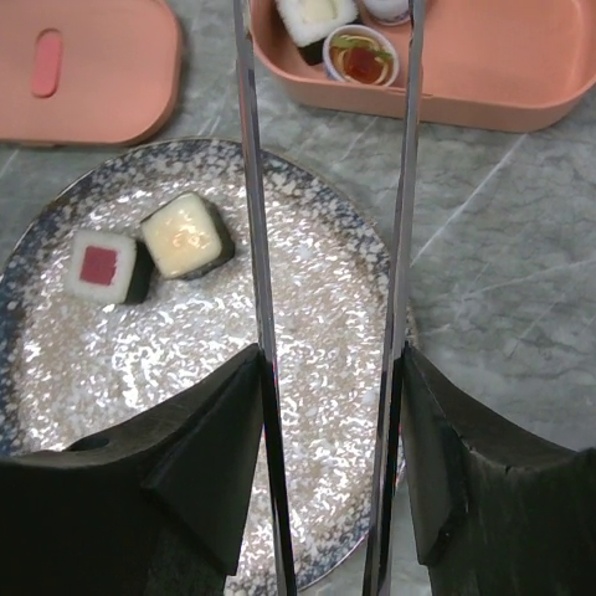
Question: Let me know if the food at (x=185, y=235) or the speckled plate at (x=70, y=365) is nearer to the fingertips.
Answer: food

